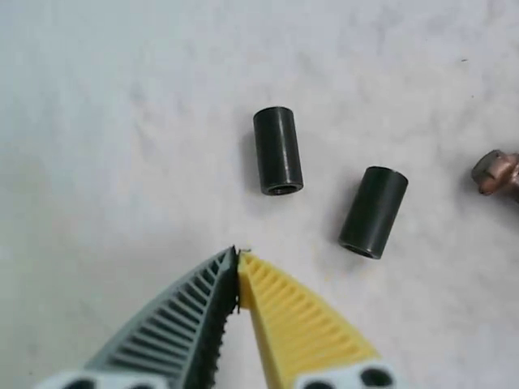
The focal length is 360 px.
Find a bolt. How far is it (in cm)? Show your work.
Location: (495, 171)
Edges: (494, 150), (494, 192)
Span in pixels = 192 - 150 = 42 px
Physical span ~ 1.8 cm
Depth = focal length * physical span / span in pixels = 360 * 1.8 / 42 = 15.4 cm
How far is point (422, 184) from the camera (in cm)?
16.2
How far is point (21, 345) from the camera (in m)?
0.159
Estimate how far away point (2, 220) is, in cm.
17.5
